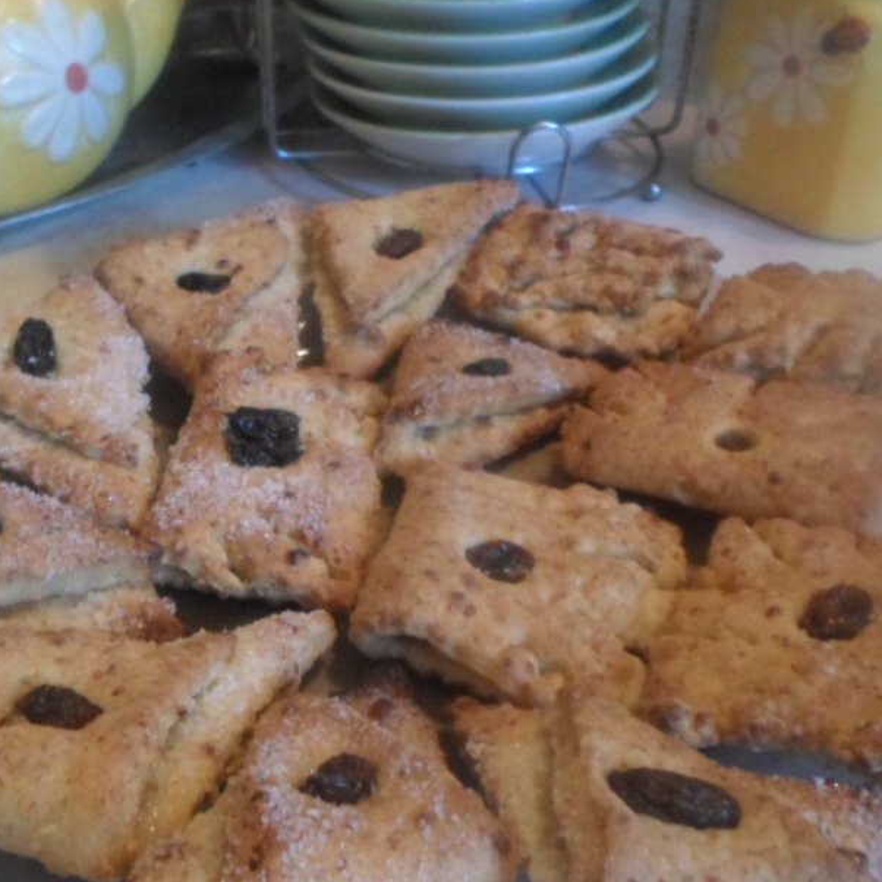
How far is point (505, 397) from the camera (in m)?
0.262
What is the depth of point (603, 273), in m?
0.311
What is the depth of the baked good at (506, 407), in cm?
27.2
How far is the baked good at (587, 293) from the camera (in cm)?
32.3
